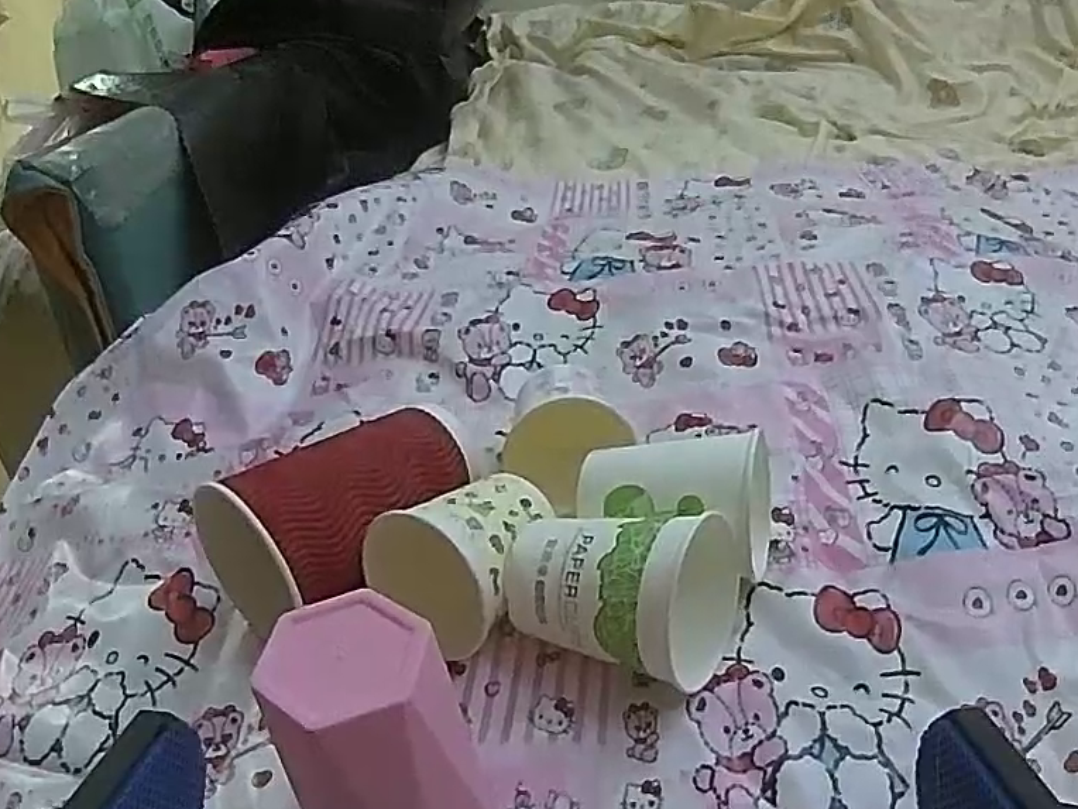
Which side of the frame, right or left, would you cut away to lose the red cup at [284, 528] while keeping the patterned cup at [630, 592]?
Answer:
left
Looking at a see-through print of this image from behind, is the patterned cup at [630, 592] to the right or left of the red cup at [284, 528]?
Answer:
left
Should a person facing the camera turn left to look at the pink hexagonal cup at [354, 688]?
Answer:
no
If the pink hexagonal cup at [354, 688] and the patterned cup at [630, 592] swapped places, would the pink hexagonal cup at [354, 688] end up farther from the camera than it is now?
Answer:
yes
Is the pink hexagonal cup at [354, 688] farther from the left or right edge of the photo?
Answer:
right
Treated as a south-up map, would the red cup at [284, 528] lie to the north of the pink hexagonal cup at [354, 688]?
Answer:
no
